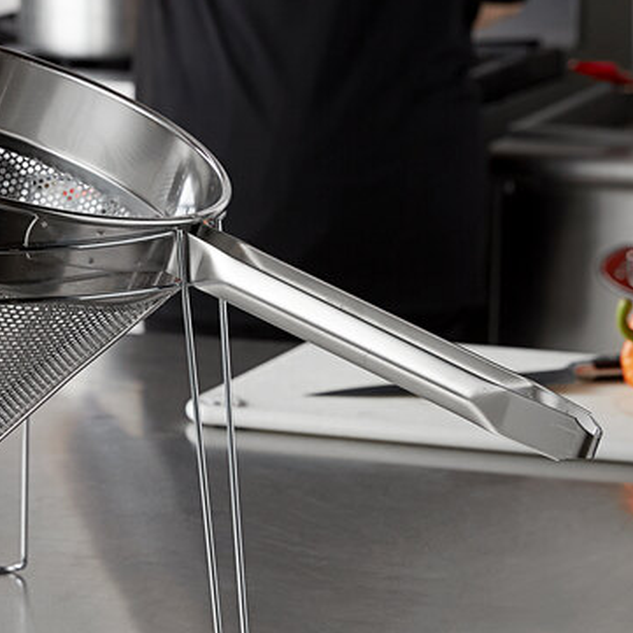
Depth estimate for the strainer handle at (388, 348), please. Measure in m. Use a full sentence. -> Seen from the camera, the strainer handle at (388, 348) lies at a depth of 1.44 meters.
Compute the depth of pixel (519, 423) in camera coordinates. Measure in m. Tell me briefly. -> The image puts pixel (519, 423) at a depth of 1.42 meters.
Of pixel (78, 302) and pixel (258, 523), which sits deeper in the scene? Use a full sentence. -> Out of pixel (78, 302) and pixel (258, 523), the one further from the camera is pixel (258, 523).
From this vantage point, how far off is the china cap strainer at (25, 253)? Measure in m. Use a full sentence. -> Along the camera's viewing axis, the china cap strainer at (25, 253) is 1.49 meters out.
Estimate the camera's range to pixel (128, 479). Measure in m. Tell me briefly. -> The depth of pixel (128, 479) is 1.96 meters.
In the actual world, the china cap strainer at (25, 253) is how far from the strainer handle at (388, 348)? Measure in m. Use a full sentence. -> A string stretched from the china cap strainer at (25, 253) to the strainer handle at (388, 348) would measure 0.19 meters.
